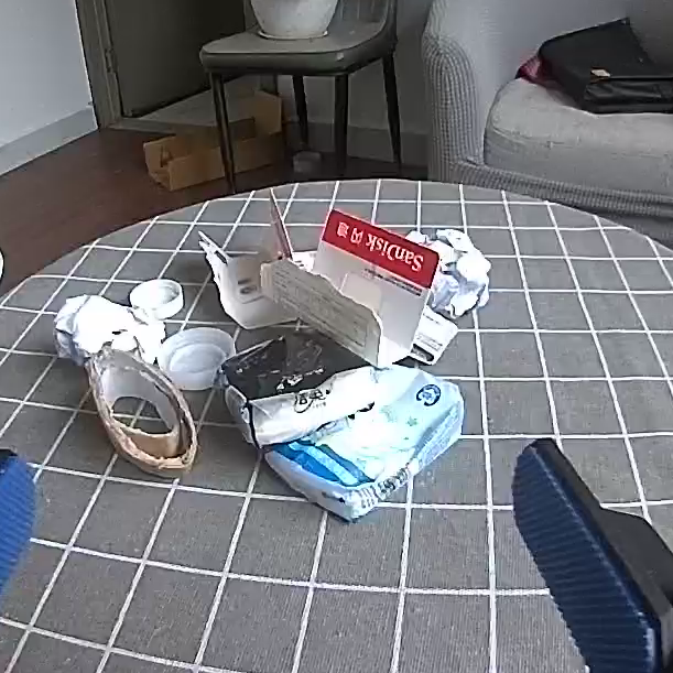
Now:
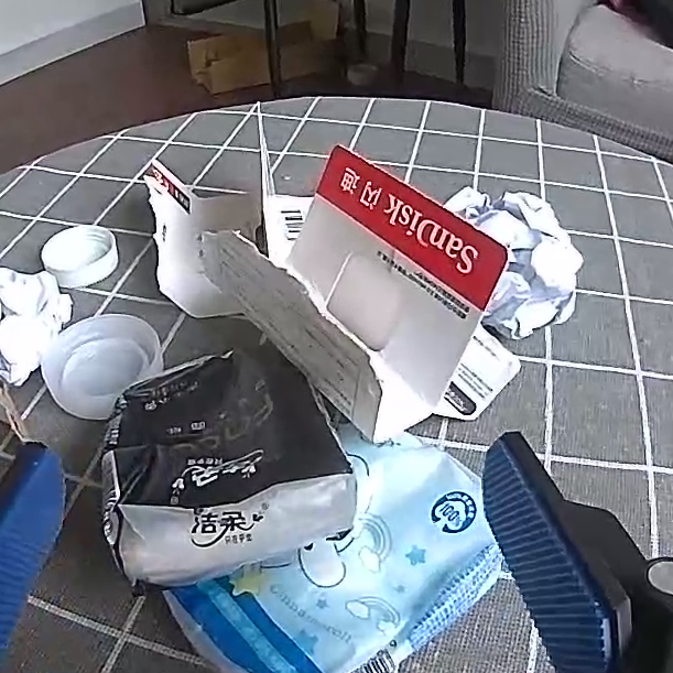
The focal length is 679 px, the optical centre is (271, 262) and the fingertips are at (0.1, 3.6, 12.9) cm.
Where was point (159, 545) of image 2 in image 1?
[277, 417]
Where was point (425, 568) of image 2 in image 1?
[418, 428]
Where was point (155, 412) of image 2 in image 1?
[243, 373]
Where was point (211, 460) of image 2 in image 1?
[294, 375]
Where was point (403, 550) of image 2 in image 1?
[404, 419]
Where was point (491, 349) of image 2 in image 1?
[437, 321]
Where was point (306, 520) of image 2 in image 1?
[352, 396]
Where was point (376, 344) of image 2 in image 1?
[374, 311]
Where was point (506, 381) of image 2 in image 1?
[449, 339]
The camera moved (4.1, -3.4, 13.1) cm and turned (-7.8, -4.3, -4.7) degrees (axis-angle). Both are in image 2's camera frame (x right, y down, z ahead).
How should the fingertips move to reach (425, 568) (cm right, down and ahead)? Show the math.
Same point in image 1: (418, 428)
Lens distortion: too large to triangulate
Depth ≈ 14.0 cm
Right of the camera ≈ 3.5 cm
Down from the camera ≈ 6.9 cm
From the fingertips = (right, down, depth) - fingertips = (3.5, 6.9, 14.0) - (0.1, 3.6, 12.9) = (3.4, 3.3, 1.1) cm
Would the fingertips close on that exact spot? no
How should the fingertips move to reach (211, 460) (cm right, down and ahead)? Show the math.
Same point in image 1: (294, 375)
Lens distortion: small
With the camera's turn undone = (294, 375) rotated by (7.8, 4.3, 4.7) degrees = (339, 285)
Parallax in y = 285 - 460 = -175 px
Pixels from centre = 285 - 262 = 23 px
Depth = (focal length × move down - pixels from centre × move ahead) / parallax = (679 × (-3.4) - 23 × 13.1) / (-175) = (-2308.6 - 301.3) / (-175) = -2609.9 / (-175) = 14.9 cm
Right of the camera ≈ -1.4 cm
Down from the camera ≈ 4.5 cm
From the fingertips = (right, down, depth) - fingertips = (-1.4, 4.5, 14.9) - (0.1, 3.6, 12.9) = (-1.5, 0.9, 2.0) cm
Would the fingertips close on that exact spot? no
